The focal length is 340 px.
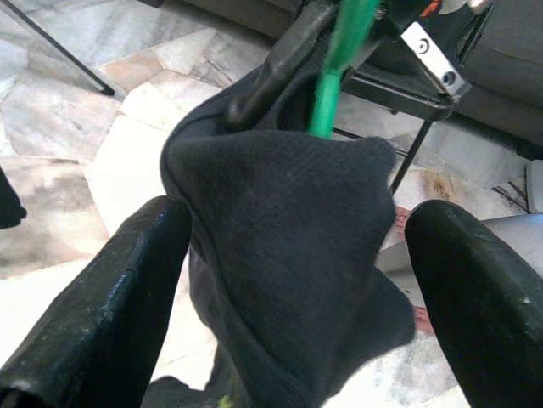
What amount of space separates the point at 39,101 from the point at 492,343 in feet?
3.945

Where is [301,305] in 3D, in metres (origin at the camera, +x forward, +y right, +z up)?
(0.088, 0.008, -0.026)

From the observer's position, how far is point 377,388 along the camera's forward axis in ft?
2.598

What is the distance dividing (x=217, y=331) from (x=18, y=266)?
0.871m

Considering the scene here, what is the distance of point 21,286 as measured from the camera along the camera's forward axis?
744mm

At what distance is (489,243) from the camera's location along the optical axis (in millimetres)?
71

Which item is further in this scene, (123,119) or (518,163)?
(518,163)

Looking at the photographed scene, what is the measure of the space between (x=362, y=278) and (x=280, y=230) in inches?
1.02

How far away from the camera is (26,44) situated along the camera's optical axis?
106.1 cm

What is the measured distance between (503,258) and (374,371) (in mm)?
861

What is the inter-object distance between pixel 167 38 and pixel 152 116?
0.354m

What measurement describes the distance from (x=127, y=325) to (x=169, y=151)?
0.216 feet

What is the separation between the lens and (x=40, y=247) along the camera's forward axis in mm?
790

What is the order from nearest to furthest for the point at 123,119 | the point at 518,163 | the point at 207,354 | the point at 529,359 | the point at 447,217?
the point at 529,359 < the point at 447,217 < the point at 207,354 < the point at 123,119 < the point at 518,163

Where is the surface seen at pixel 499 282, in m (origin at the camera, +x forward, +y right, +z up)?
(0.063, 0.043, -0.014)

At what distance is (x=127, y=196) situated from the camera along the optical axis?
34.97 inches

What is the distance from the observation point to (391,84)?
0.690 meters

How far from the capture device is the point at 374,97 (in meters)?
0.718

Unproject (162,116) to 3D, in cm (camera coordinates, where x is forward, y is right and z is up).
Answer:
(102.3, -32.7, 27.1)

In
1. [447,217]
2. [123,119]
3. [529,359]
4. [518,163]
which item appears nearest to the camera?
[529,359]

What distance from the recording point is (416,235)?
93mm

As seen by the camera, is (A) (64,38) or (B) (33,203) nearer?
(B) (33,203)

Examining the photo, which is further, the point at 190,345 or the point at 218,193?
the point at 190,345
